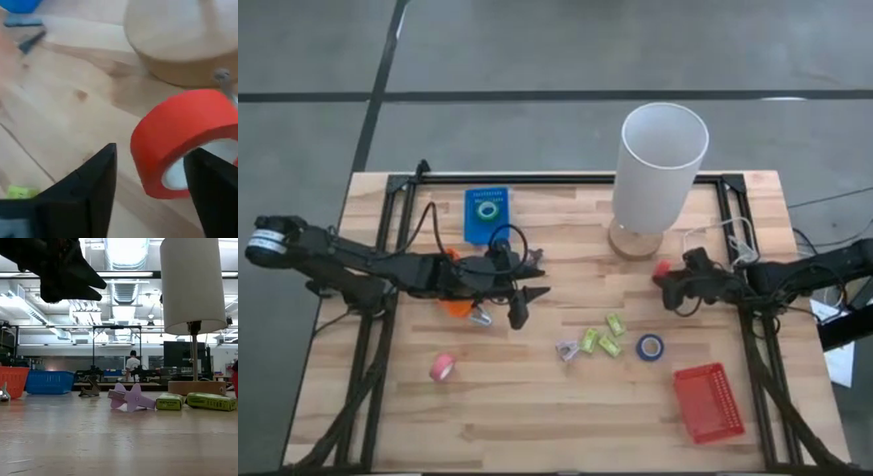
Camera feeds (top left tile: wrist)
left or right for the red tape roll near column 191, row 135
Right

Does pointing the jaws straight at the red tape roll near column 191, row 135 require an upward or a downward shift in the gripper camera image?
Up

Where along the depth axis is the red tape roll near column 191, row 135, counting from the camera in centimeters?
8.6 centimetres

